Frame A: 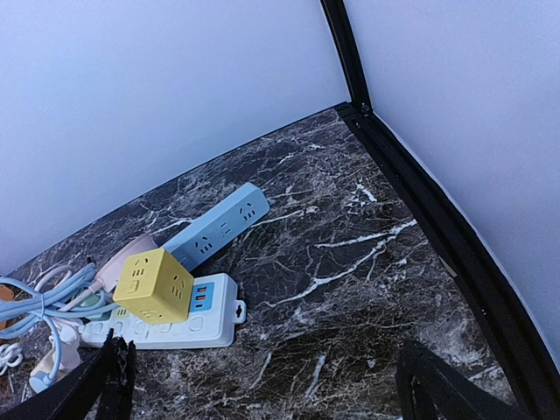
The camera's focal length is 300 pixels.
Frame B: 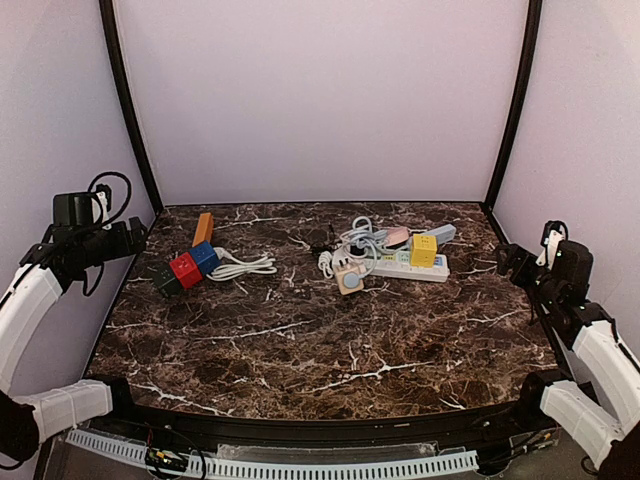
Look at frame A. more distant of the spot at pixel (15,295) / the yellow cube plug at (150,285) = spot at pixel (15,295)
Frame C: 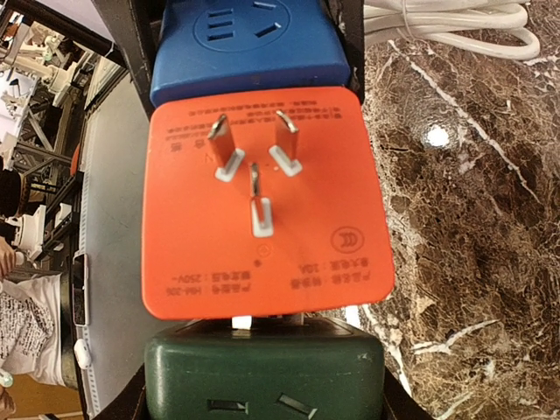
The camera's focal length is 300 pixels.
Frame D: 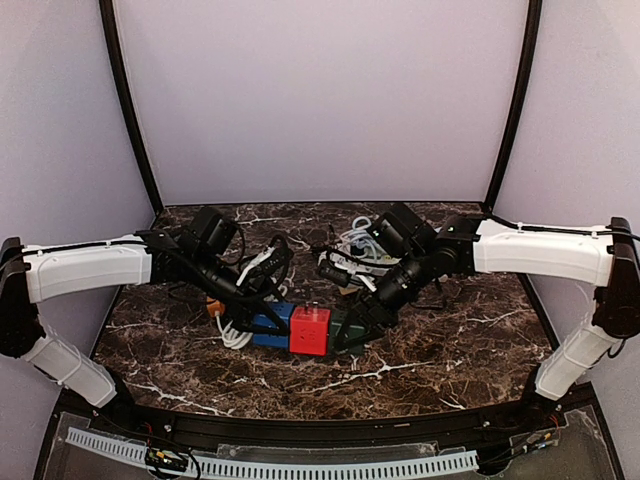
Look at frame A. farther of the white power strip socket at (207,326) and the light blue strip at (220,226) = light blue strip
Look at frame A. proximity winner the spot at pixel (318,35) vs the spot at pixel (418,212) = spot at pixel (418,212)
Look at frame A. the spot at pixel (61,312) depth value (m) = 0.287
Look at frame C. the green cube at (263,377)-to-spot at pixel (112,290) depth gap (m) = 0.402
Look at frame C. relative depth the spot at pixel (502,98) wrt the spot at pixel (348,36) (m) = 0.115
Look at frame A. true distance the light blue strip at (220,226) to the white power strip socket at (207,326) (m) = 0.131
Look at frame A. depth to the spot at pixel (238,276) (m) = 0.350
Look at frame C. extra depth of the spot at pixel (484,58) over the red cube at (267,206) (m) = 0.140
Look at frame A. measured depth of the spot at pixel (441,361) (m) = 0.073
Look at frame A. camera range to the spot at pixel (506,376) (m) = 0.168
